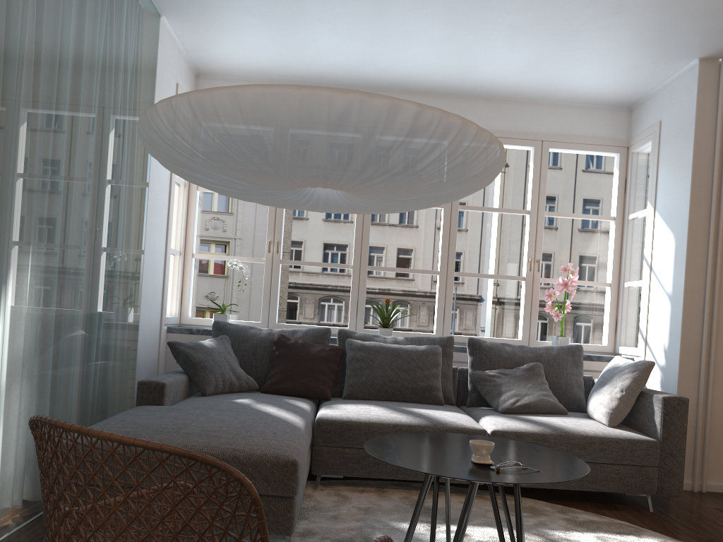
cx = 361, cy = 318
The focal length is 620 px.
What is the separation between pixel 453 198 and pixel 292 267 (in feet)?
196

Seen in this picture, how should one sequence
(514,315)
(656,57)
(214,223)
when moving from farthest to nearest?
1. (214,223)
2. (514,315)
3. (656,57)

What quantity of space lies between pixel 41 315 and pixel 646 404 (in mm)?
3206

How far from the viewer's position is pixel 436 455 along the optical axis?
232 cm

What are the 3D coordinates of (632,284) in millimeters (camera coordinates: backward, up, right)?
(-4768, 259, 2068)

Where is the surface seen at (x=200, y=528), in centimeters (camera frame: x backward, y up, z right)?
(-111, -38, -29)

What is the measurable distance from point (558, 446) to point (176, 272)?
57.8 ft

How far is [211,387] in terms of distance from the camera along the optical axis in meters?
3.75

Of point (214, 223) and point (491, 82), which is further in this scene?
point (214, 223)

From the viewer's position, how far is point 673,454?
345 centimetres

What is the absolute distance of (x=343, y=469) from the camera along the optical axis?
11.1 feet

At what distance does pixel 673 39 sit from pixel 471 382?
247 centimetres

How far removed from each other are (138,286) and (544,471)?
8.98 ft

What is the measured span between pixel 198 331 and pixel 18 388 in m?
2.08

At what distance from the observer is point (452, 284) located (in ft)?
16.2

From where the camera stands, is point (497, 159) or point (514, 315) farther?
point (514, 315)

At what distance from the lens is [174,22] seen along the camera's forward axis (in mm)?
4033

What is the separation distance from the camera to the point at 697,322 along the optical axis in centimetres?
404

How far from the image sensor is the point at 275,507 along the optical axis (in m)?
2.42

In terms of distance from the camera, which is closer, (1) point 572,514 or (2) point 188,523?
(2) point 188,523

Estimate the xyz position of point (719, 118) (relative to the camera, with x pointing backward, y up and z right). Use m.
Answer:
(-4.00, 1.28, 2.30)

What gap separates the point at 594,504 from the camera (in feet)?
11.6

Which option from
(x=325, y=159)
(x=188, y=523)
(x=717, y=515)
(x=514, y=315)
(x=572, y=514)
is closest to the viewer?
(x=188, y=523)
